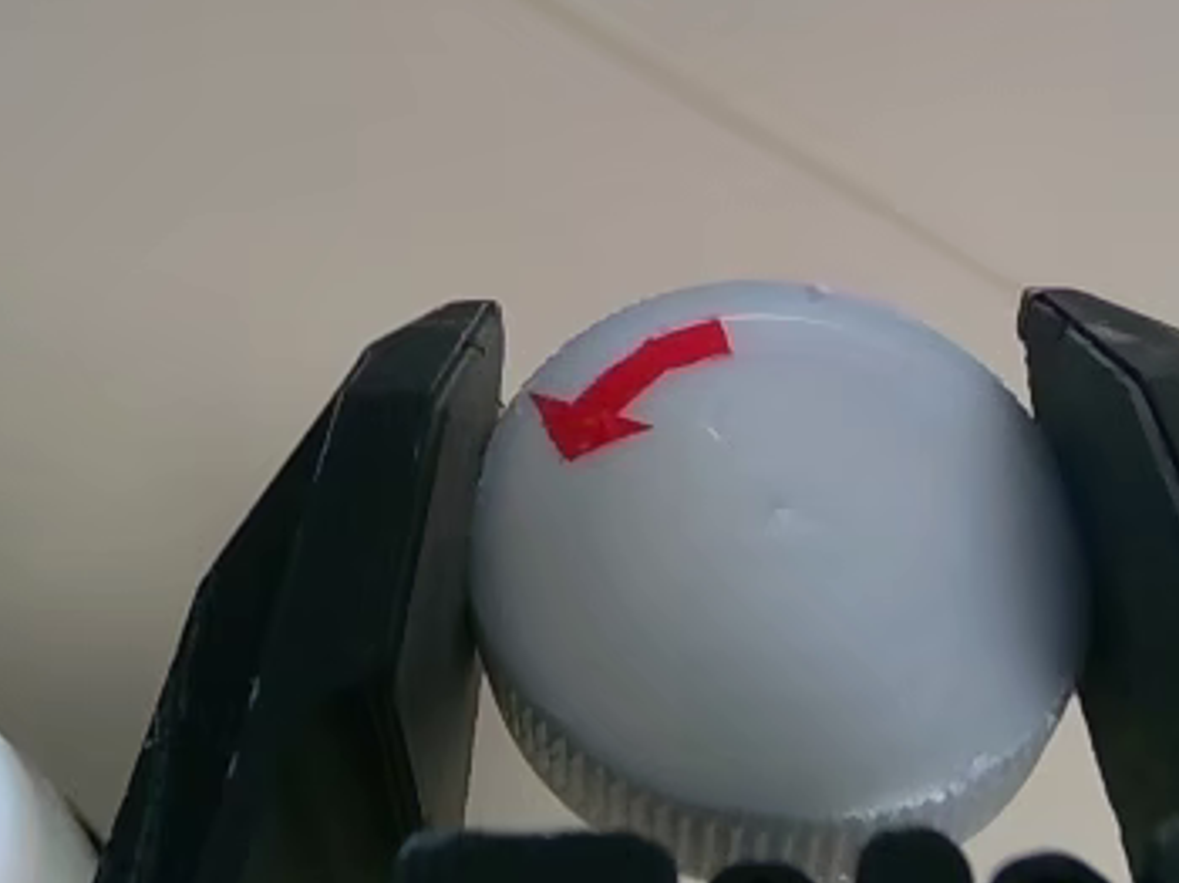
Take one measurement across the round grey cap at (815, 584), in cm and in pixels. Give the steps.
Actual size ≈ 4.8 cm
Edge pixels: (473, 557), (1081, 606)
Apparent size = sqrt((1081 - 473)^2 + (606 - 557)^2) = 610 px
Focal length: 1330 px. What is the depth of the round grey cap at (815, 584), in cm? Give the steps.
Depth = focal length * actual size / apparent size = 1330 * 4.8 / 610 = 10.5 cm
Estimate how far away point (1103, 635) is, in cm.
10.2
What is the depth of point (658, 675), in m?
0.097
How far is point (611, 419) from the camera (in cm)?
11.0
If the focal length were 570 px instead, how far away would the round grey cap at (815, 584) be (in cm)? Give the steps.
Depth = focal length * actual size / apparent size = 570 * 4.8 / 610 = 4.5 cm
